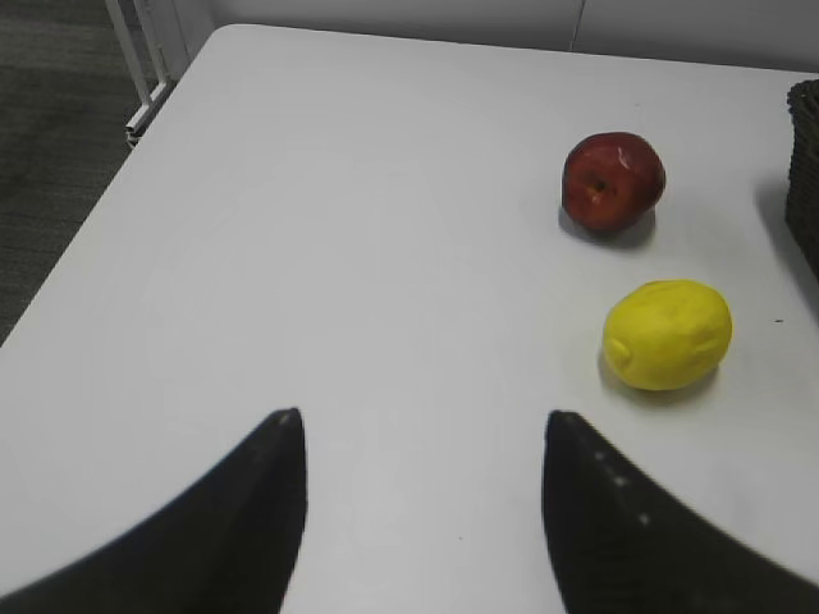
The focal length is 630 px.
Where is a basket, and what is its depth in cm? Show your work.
Position in the image: (806, 168)
Endpoints: (801, 82), (801, 251)
Apparent size = 251 - 82 = 169 px
Physical size ≈ 11.1 cm
Distance from the camera = focal length · physical size / apparent size = 630 · 11.1 / 169 = 41.4 cm
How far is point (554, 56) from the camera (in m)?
0.588
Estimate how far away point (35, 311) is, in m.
0.406
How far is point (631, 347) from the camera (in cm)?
33.7
